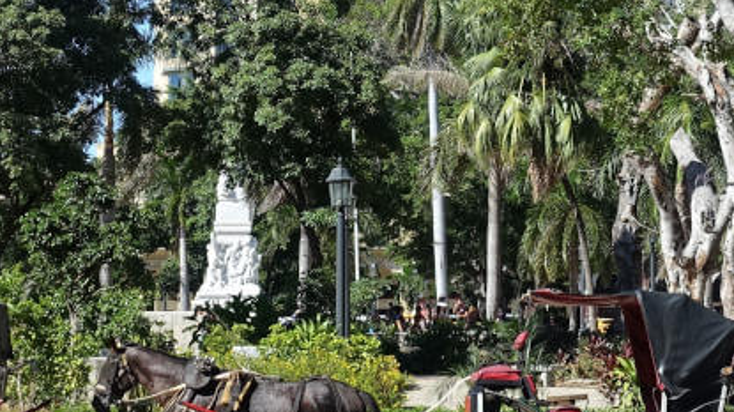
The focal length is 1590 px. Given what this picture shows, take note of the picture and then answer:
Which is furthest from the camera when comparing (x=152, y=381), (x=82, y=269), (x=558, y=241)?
(x=558, y=241)

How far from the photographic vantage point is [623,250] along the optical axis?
133 ft

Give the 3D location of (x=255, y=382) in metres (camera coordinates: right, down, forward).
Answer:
(-0.93, 1.47, 13.27)

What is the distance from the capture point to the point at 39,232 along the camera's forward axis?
3051 centimetres

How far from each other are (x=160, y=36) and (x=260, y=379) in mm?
31437

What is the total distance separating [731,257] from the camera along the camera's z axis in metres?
29.8

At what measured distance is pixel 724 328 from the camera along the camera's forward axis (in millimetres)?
12643

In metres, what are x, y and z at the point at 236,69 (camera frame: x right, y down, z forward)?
(-3.41, -3.54, 41.21)

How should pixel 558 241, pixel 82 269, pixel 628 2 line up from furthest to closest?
pixel 558 241
pixel 82 269
pixel 628 2

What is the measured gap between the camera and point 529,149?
36.6 metres

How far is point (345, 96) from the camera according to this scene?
4120cm

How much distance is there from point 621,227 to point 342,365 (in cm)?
2297

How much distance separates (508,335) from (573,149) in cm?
494

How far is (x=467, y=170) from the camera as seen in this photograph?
5230 centimetres

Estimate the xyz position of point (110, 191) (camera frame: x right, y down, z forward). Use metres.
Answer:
(-5.57, -0.31, 34.35)

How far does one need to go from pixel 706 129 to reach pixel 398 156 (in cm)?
994

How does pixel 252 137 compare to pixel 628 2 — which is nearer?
pixel 628 2

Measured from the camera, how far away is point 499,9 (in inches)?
967

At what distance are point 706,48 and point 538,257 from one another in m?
28.1

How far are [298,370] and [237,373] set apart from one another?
6556 millimetres

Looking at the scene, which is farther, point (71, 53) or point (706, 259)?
point (71, 53)

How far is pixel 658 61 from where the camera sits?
27242 millimetres
